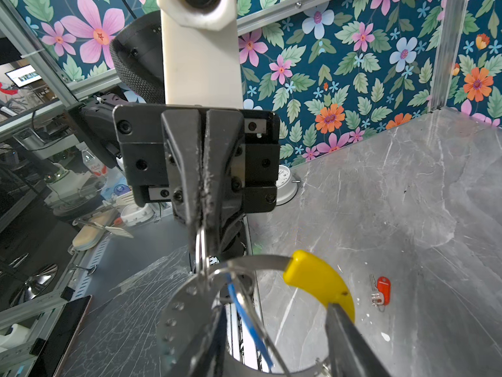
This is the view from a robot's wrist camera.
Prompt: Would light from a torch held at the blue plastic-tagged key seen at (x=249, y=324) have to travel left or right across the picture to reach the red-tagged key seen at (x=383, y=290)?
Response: right

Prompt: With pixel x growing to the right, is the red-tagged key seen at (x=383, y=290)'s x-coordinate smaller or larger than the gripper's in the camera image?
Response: larger

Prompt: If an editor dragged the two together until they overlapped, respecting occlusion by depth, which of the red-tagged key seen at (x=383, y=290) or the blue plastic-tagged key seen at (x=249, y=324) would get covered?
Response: the red-tagged key

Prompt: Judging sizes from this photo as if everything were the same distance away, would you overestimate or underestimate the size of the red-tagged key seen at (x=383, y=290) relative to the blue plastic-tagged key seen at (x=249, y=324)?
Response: underestimate

